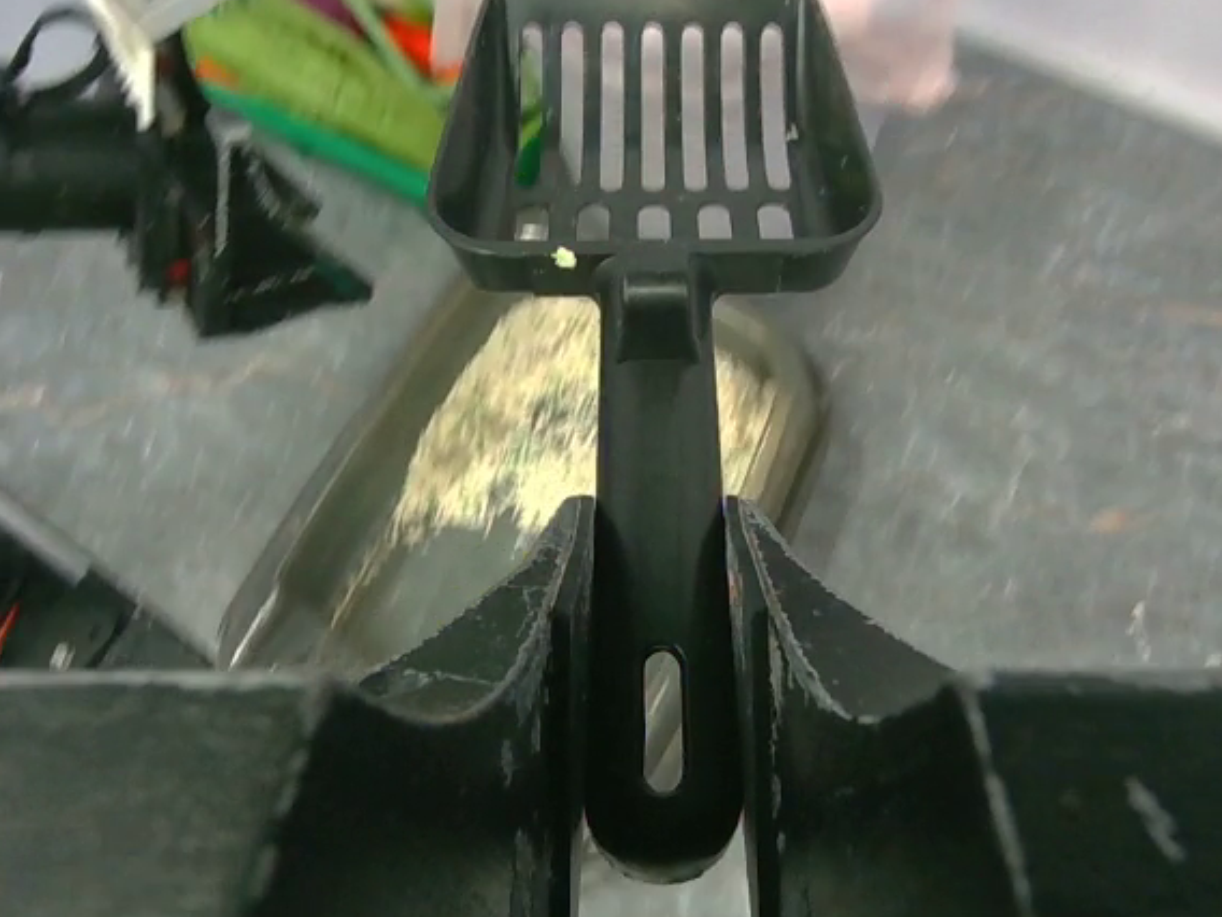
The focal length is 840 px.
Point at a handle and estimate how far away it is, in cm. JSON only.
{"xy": [661, 595], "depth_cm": 12.9}
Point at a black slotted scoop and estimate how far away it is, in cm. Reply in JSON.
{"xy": [700, 166], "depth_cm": 22.3}
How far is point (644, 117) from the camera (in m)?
0.228
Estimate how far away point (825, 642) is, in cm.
8.6
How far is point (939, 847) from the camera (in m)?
0.044
